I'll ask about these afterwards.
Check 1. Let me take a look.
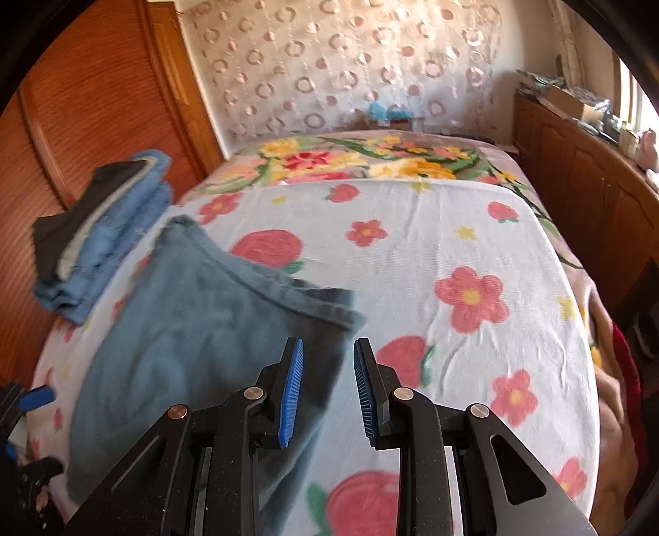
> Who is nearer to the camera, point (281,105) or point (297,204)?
point (297,204)
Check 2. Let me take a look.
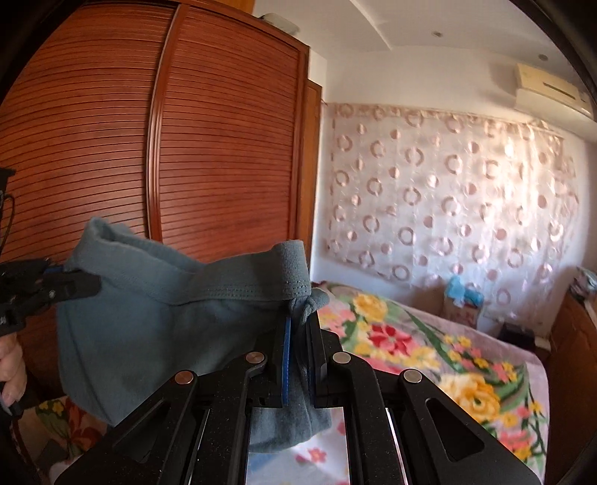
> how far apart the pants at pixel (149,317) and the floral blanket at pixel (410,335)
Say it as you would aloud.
one hundred six centimetres
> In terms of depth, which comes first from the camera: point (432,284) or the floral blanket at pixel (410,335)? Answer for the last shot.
the floral blanket at pixel (410,335)
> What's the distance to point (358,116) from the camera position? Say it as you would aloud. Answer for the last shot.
one hundred seventy-three centimetres
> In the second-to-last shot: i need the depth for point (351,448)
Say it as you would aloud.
fourteen centimetres
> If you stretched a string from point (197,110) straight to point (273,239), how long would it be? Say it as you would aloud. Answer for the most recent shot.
seventy centimetres
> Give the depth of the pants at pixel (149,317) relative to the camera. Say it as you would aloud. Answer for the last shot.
fourteen centimetres
